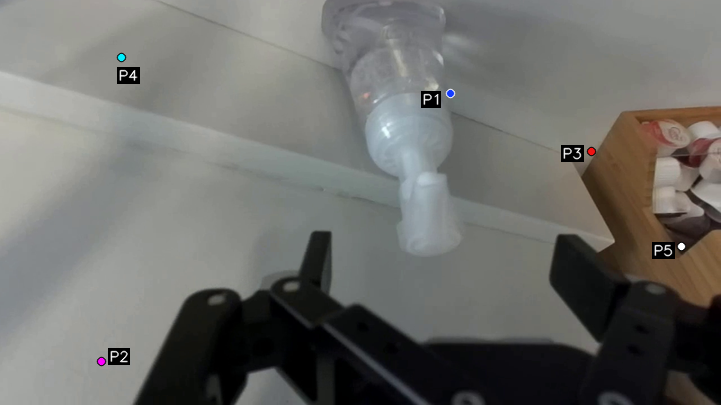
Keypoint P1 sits 34.4 cm from the camera.
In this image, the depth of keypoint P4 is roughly 22.3 cm.
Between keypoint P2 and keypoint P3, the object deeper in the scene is keypoint P3.
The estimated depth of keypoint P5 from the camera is 33.6 cm.
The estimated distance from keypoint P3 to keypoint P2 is 42.7 cm.
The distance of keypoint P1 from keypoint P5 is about 22.5 cm.
